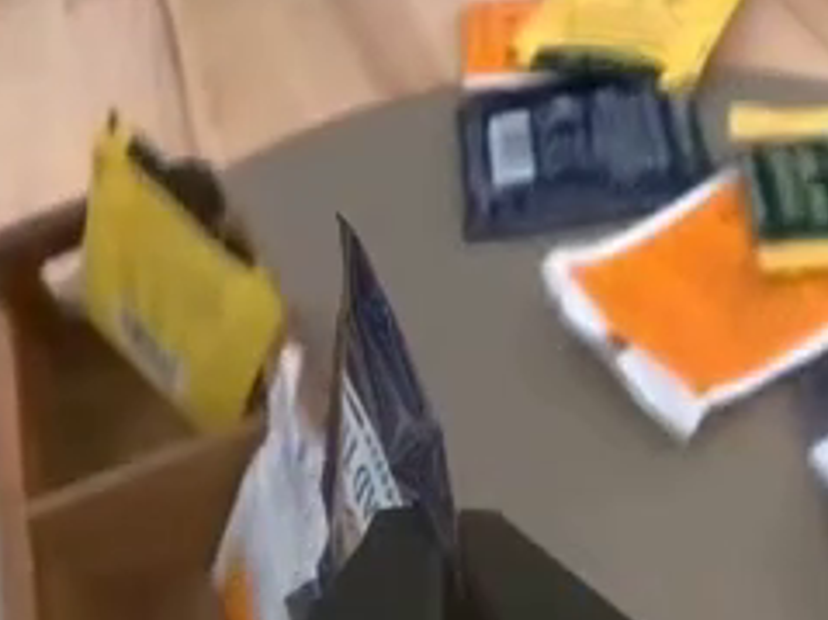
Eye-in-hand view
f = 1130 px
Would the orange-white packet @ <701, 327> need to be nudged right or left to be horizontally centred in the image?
Left.
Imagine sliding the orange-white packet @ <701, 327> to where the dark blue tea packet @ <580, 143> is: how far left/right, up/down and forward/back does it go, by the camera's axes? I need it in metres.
0.019 m to the left; 0.060 m up; 0.056 m forward.
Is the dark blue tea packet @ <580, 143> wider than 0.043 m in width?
Yes.
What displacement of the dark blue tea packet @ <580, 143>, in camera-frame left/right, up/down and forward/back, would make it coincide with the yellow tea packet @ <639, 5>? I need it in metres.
0.027 m to the right; 0.053 m up; 0.028 m forward.
